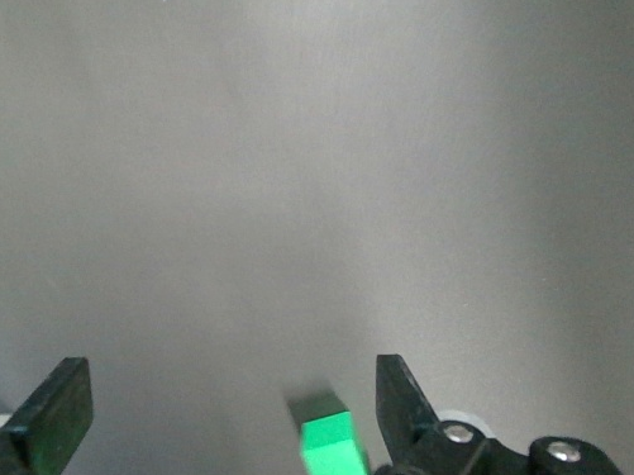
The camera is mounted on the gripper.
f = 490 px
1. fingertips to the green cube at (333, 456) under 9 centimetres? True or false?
false
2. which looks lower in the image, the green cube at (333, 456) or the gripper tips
the green cube at (333, 456)
